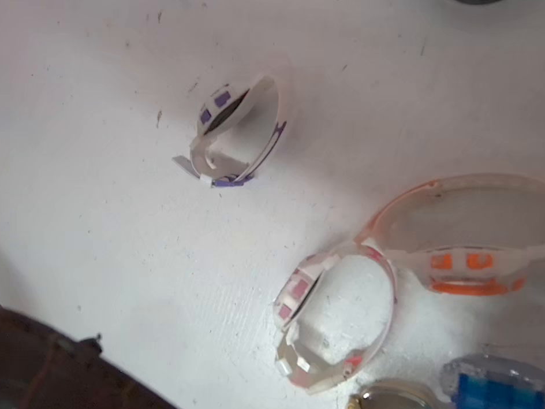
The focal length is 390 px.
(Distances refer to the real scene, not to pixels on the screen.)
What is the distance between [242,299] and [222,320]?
0.065ft

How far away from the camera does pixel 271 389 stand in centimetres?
21.0

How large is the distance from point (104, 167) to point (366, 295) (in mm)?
215

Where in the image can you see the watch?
[86,407]

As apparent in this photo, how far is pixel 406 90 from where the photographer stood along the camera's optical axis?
0.180 metres

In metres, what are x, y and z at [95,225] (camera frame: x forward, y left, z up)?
(0.297, 0.143, -0.016)

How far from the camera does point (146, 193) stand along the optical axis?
10.49 inches

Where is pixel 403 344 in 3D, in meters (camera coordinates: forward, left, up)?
(0.177, -0.057, -0.058)

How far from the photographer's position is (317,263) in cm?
19.6

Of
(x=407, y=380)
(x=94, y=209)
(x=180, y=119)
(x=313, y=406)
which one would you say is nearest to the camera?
(x=407, y=380)

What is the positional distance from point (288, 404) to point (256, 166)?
12.1cm

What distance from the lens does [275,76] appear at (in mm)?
215

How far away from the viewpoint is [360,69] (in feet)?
0.627

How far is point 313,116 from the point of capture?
0.203 m

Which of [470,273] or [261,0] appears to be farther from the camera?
[261,0]

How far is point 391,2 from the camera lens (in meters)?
0.185

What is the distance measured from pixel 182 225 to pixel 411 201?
13.9 cm
